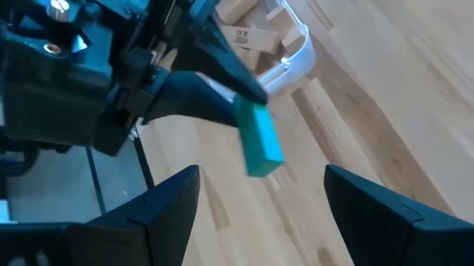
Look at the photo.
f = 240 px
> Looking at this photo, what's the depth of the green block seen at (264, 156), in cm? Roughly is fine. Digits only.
15
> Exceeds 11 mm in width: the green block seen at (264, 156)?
Yes
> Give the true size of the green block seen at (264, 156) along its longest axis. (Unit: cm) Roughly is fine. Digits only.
5
